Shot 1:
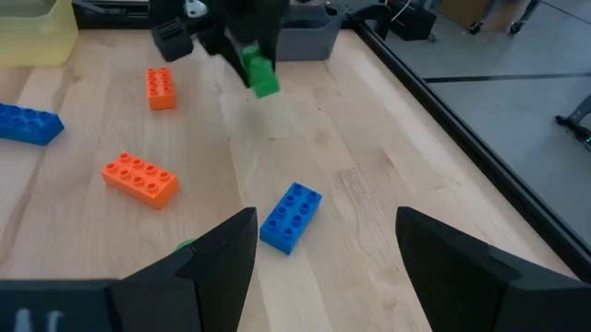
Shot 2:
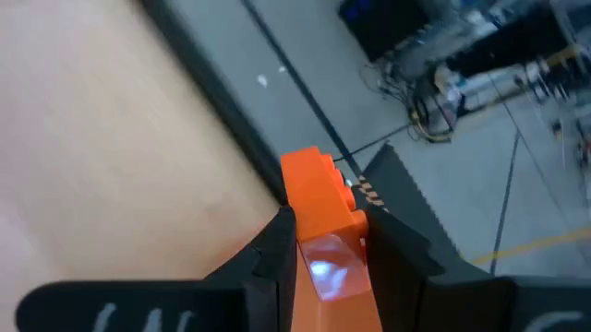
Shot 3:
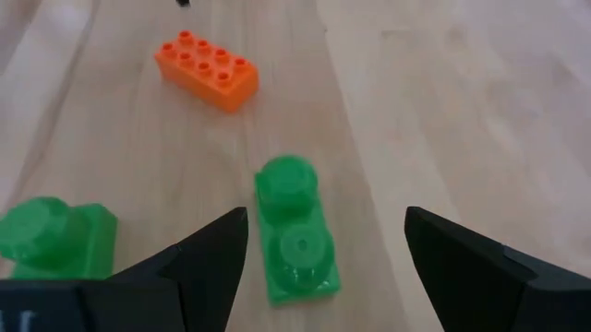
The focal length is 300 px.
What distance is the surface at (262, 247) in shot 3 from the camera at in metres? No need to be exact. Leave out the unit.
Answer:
0.14
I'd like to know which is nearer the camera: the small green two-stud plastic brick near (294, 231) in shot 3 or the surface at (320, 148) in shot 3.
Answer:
small green two-stud plastic brick near (294, 231) in shot 3
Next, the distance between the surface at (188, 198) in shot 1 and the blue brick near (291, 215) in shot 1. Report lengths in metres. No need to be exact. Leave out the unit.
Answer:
0.10
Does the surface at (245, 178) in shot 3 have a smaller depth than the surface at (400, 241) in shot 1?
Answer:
no
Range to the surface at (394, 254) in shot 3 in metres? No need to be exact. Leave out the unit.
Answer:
0.15
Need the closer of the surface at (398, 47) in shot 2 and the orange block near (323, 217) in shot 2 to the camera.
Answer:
orange block near (323, 217) in shot 2
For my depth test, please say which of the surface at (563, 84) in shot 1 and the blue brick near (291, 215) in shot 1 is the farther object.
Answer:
surface at (563, 84) in shot 1
